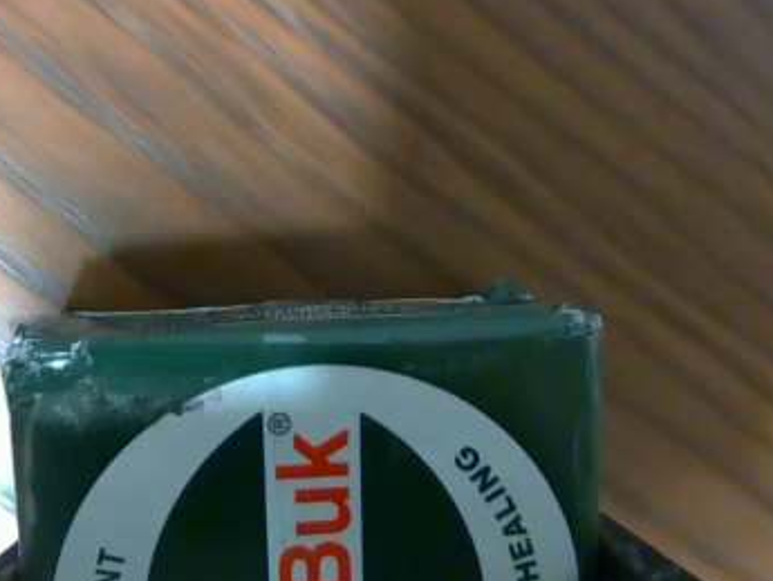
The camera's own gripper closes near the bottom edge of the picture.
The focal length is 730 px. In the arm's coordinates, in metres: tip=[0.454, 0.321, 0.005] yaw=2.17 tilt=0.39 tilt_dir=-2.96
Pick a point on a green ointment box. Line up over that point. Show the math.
Green ointment box: at (308, 492)
Going straight down, the gripper lands at: (285, 578)
Error right in the picture ≈ -0.001 m
Error up in the picture ≈ 0.019 m
Picture right, in the arm's axes = (cos(yaw), sin(yaw)) = (cos(2.17), sin(2.17)) = (-0.564, 0.826)
Picture up, in the arm's axes = (-sin(yaw), cos(yaw)) = (-0.826, -0.564)
Move = error right * picture right + error up * picture up = -0.001 * (-0.564, 0.826) + 0.019 * (-0.826, -0.564) = (-0.015, -0.012) m
New position = tip + move = (0.454, 0.321) + (-0.015, -0.012) = (0.439, 0.309) m
Length of the move = sqrt((-0.015)^2 + (-0.012)^2) = 0.019 m
Lined up already (within 0.02 m)? 0.019 < 0.02, so yes
